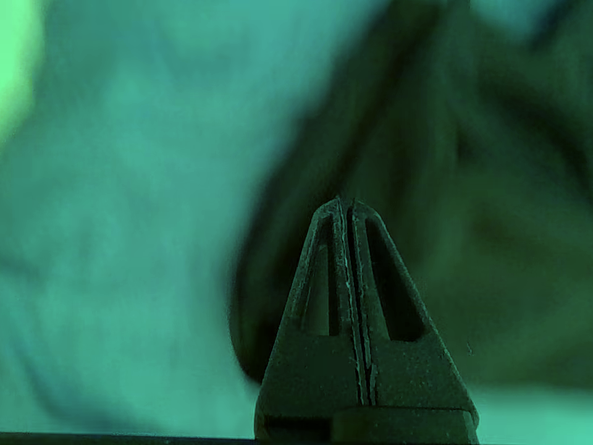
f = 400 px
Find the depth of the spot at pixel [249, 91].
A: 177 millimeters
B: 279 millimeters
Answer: B
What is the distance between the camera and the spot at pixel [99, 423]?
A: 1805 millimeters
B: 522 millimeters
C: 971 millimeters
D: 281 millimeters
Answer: D
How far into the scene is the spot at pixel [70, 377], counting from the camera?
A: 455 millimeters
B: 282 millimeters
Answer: B
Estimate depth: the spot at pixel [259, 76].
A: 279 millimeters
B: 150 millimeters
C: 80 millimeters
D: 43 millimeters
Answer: A
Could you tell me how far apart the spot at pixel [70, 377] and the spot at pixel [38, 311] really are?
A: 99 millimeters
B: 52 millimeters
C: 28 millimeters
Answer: B
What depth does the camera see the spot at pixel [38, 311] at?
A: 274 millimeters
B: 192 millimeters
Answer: A
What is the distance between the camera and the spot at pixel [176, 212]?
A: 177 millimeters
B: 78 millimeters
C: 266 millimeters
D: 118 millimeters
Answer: C
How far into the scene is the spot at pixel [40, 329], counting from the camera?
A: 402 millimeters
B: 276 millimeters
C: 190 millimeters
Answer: B
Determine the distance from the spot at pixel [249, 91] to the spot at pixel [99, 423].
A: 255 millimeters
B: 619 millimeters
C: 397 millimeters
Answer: A
